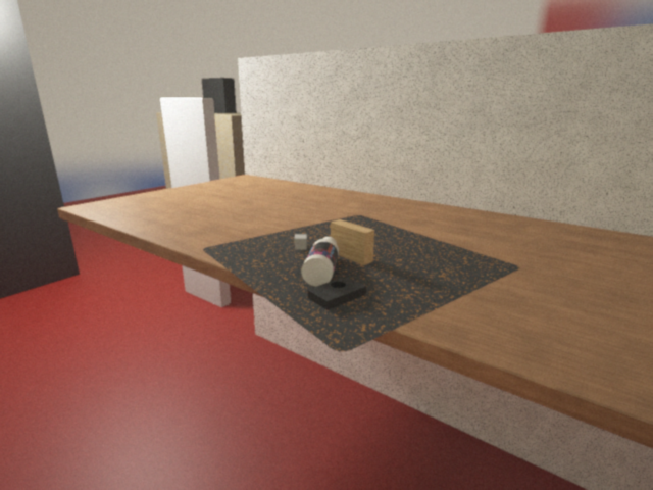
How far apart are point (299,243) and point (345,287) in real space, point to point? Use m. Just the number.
0.221

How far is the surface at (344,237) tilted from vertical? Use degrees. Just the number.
0

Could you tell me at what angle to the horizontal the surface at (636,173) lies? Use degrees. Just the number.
90

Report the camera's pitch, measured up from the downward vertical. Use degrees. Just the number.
70

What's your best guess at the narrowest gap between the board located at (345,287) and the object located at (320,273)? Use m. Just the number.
0.006

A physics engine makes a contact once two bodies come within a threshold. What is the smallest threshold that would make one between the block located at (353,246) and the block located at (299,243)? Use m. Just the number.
0.050

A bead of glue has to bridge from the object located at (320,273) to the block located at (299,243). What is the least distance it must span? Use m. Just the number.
0.045

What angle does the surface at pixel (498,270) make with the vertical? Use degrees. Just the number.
90

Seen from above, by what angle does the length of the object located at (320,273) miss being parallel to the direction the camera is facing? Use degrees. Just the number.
8

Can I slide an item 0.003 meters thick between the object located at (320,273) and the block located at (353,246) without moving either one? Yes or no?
yes

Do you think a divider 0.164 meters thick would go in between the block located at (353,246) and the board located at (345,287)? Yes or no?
no

